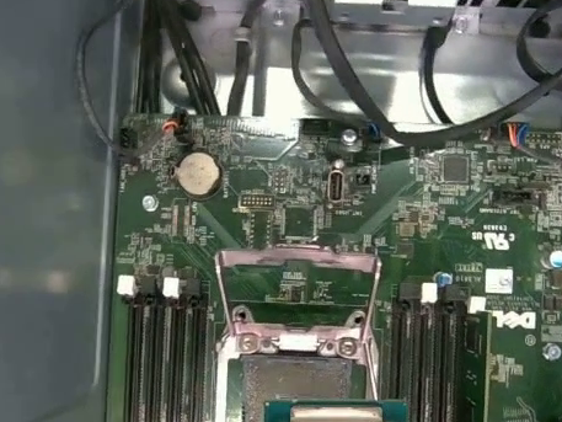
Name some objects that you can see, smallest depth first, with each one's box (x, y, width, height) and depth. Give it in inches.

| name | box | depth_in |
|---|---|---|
| black cable | [419, 25, 35, 99] | 9.7 |
| black cable | [290, 18, 78, 109] | 10.0 |

